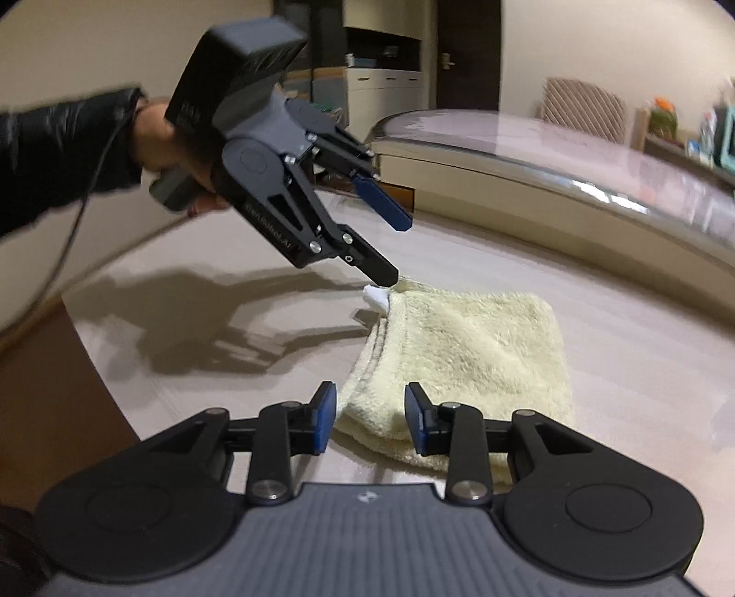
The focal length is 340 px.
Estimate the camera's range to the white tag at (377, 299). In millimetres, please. 252 mm
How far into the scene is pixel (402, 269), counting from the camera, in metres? 0.310 m
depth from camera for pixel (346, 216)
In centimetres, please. 40.9 cm
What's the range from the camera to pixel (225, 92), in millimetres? 140 mm
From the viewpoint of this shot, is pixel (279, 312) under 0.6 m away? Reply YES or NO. YES
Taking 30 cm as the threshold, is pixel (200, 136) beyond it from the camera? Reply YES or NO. NO
